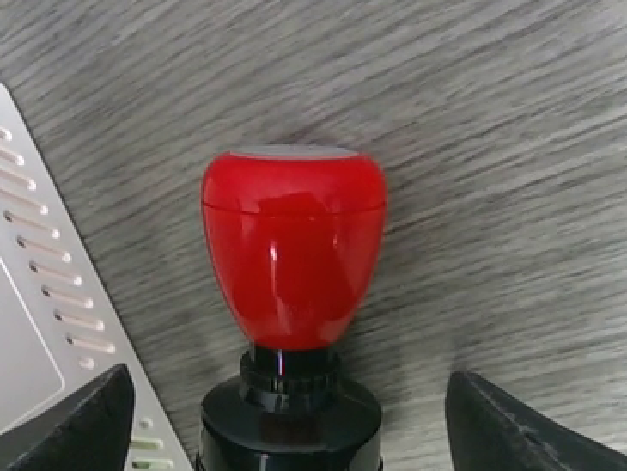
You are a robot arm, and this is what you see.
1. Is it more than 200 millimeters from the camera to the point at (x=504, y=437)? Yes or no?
no
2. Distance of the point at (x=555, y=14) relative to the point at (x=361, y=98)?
Estimated: 40 millimeters.
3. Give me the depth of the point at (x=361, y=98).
Estimated at 142 millimeters.
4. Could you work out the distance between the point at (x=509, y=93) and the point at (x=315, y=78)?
Somewhere around 39 millimeters.
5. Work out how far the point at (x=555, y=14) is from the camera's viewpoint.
It's roughly 127 millimeters from the lens.
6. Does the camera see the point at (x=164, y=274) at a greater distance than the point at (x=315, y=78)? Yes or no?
yes
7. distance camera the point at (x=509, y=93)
133 millimeters.
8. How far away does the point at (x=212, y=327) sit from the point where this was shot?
Around 169 millimeters.
